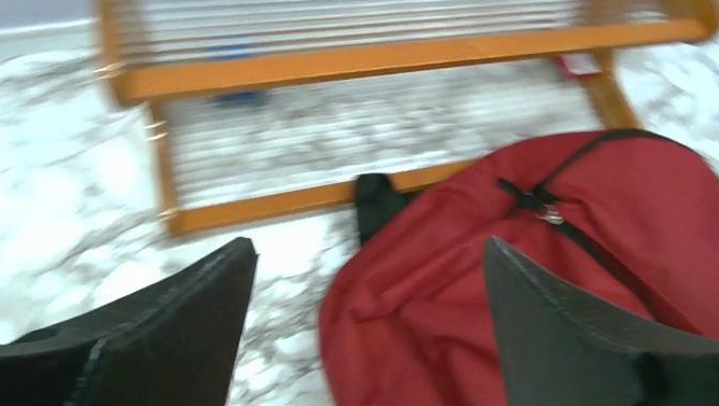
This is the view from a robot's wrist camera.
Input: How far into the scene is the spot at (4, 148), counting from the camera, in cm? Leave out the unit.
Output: 42.2
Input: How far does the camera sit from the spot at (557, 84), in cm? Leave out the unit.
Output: 54.4
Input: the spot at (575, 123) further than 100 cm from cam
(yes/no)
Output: No.
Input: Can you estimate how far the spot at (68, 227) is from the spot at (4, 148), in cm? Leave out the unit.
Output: 9.6
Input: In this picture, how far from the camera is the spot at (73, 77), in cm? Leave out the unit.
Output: 45.6
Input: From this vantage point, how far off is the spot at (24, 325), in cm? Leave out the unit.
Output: 37.4
